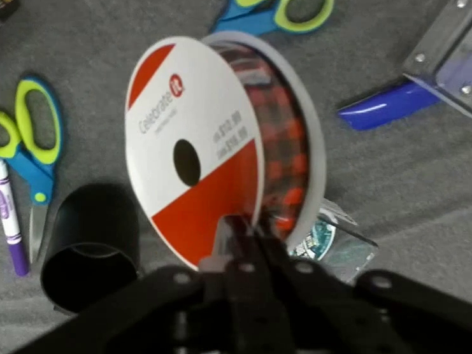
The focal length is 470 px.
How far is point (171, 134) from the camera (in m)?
0.199
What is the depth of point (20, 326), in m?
0.568
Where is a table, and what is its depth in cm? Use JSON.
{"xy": [448, 221], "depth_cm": 51.2}
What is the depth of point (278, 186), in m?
0.160
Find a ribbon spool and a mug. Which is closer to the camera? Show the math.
Ribbon spool: at (193, 138), depth ≈ 18.5 cm
Mug: at (94, 221), depth ≈ 41.2 cm
Compare the depths: 18.5 < 41.2
Closer: ribbon spool
